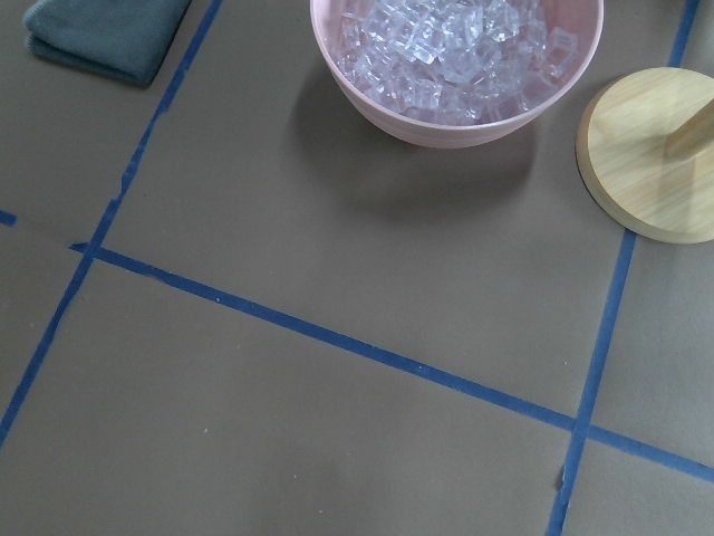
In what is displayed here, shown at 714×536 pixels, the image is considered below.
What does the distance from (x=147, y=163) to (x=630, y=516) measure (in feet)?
1.51

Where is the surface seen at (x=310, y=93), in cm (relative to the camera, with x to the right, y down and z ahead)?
(-4.1, -15.0, 44.7)

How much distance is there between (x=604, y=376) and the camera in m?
0.39

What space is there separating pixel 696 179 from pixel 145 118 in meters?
0.46

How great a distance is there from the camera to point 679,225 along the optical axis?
15.89 inches

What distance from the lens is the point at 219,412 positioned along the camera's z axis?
1.264ft

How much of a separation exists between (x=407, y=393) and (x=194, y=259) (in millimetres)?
198

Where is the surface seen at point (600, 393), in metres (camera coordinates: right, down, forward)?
(0.180, 0.095, 0.384)

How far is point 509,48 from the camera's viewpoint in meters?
0.39

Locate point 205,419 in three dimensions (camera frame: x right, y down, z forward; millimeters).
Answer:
(-114, 114, 384)

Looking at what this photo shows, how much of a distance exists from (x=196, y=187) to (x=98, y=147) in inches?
3.71

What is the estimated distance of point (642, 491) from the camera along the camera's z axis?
0.37 metres

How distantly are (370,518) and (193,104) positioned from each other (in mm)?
363

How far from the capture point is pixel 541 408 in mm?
382

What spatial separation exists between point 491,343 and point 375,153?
0.18 meters

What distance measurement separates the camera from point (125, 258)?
41.5 cm

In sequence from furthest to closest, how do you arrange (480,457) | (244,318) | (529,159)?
(529,159)
(244,318)
(480,457)

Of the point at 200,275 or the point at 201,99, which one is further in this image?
the point at 201,99

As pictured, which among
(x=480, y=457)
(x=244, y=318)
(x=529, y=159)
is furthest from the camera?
(x=529, y=159)

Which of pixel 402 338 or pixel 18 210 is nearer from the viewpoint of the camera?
pixel 402 338

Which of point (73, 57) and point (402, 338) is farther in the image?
point (73, 57)

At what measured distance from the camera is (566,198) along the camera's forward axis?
420 millimetres

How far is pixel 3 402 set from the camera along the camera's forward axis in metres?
0.39
